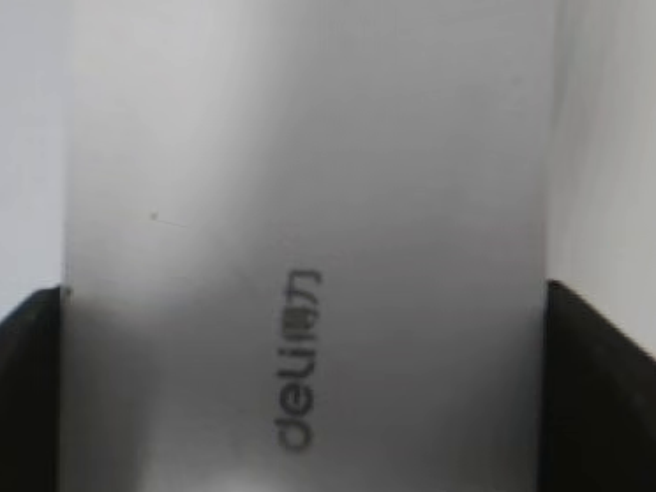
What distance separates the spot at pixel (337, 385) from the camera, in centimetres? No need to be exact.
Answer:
Estimated at 11 centimetres.
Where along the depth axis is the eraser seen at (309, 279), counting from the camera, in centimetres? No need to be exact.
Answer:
11 centimetres, roughly.
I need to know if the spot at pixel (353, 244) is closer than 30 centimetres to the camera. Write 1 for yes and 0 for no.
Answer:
1
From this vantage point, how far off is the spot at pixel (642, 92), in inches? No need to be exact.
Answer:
Depth: 11 inches.
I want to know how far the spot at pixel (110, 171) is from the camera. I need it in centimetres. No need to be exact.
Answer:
Roughly 11 centimetres from the viewpoint.
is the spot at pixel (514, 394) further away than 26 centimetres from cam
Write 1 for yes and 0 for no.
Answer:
0
